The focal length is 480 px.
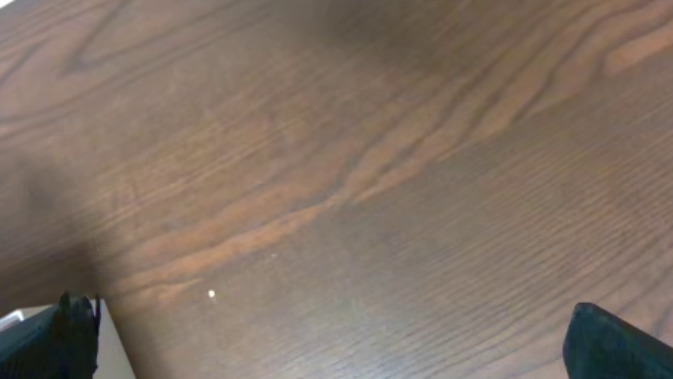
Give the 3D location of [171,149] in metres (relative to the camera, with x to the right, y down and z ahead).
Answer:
(-0.147, -0.036, 0.421)

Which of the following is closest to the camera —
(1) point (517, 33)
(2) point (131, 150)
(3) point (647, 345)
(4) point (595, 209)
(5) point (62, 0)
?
(3) point (647, 345)

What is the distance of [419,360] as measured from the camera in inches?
14.26

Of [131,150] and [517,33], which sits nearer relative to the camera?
[517,33]

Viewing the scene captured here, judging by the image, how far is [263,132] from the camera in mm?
408

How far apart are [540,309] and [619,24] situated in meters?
0.23

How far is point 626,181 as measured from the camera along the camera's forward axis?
1.164 feet

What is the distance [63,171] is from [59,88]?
0.272ft

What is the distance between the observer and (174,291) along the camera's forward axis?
0.40m

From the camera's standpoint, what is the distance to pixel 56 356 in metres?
0.08

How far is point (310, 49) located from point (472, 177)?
0.575ft

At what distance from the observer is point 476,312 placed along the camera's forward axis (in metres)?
0.36

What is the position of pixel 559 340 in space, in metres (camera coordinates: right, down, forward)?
(0.160, 0.108, 0.348)

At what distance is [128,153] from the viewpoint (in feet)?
1.40

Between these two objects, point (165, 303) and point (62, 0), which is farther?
point (62, 0)

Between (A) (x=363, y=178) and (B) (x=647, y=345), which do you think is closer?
(B) (x=647, y=345)

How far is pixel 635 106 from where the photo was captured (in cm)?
36.1

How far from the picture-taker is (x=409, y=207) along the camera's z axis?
1.244 feet

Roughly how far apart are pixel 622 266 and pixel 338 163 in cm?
22.3

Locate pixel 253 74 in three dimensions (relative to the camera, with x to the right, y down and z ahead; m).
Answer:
(-0.074, -0.103, 0.418)

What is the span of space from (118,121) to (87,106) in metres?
0.04

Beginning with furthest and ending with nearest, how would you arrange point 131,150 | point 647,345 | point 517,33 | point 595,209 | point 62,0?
1. point 62,0
2. point 131,150
3. point 517,33
4. point 595,209
5. point 647,345

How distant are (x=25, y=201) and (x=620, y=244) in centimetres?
50.5
